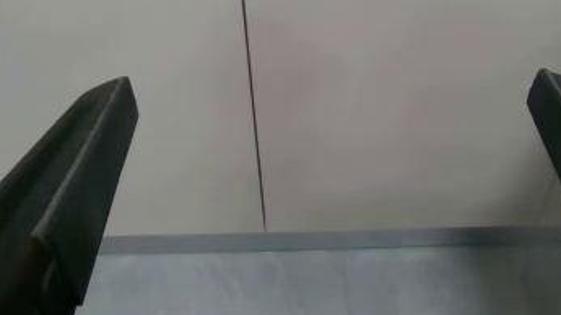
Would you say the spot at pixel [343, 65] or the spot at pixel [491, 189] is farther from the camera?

spot at pixel [491, 189]

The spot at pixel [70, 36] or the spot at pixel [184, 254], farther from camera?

spot at pixel [184, 254]

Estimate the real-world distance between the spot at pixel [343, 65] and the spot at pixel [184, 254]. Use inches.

19.4

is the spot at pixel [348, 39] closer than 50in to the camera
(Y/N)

Y.

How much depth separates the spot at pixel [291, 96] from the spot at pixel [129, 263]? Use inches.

11.2

